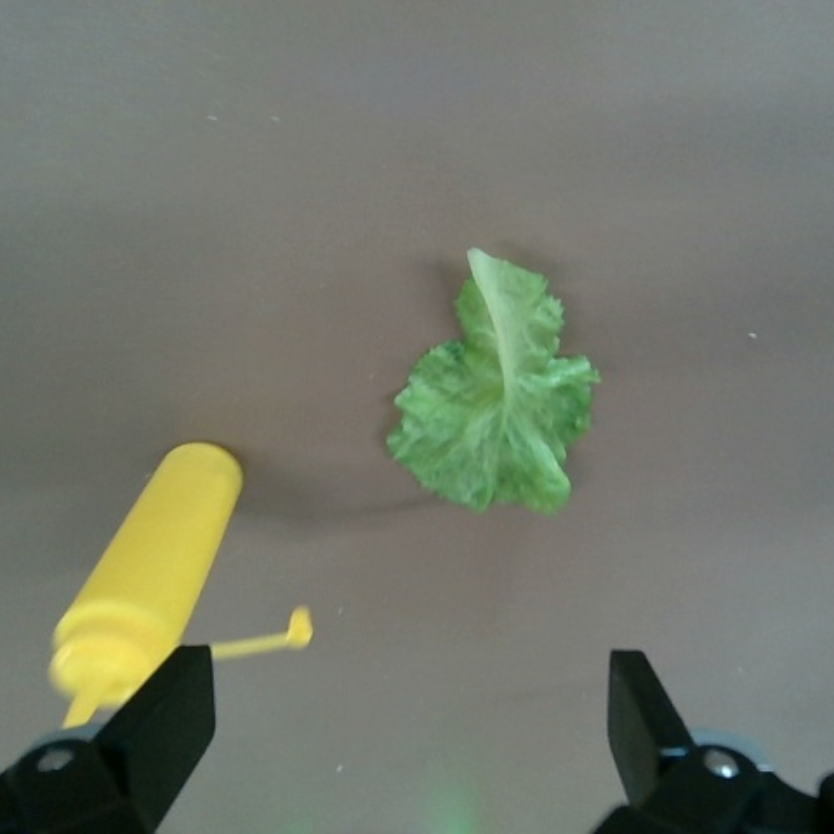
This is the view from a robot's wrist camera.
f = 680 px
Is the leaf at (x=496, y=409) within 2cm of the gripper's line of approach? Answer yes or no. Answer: No.
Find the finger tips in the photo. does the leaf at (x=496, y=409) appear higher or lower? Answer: The leaf at (x=496, y=409) is higher in the photo.
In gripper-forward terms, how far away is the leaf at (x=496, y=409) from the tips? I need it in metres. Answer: Estimated 0.215m.
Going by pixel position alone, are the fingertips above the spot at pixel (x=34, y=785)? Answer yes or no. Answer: Yes.
